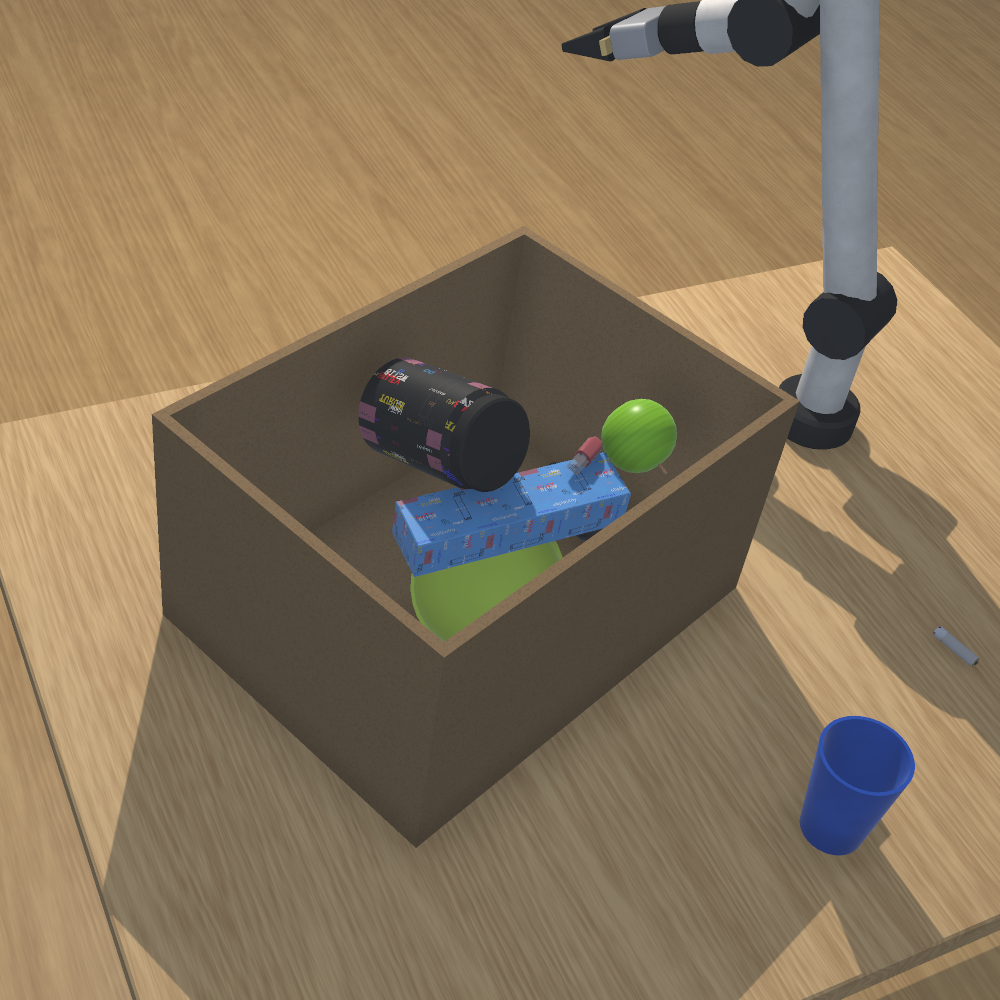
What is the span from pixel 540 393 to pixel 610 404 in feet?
0.284

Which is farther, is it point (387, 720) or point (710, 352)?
point (710, 352)

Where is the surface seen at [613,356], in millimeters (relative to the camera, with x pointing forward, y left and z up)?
(1292, -98, 124)

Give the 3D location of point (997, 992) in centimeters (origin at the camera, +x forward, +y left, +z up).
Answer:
(197.4, -65.9, -65.2)

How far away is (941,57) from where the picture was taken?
155.03 inches

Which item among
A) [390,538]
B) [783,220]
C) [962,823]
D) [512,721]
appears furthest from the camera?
[783,220]

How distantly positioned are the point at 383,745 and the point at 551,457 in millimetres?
435

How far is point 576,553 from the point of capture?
3.375 feet

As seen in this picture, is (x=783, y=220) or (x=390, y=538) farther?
(x=783, y=220)

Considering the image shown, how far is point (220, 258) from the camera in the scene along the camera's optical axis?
2.923 meters

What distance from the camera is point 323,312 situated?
2.840m

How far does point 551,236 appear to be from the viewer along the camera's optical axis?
3.117 metres

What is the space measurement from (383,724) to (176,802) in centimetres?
18.0

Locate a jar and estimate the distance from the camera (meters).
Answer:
(444, 424), 1.139 meters

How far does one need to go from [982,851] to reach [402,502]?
52.7 centimetres

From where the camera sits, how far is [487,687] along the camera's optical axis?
3.378 ft

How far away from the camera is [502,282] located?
1318mm

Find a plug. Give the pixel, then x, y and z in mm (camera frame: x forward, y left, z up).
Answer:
(585,455), at (1206, -69, 36)

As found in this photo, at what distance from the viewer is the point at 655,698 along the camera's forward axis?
122.9 cm
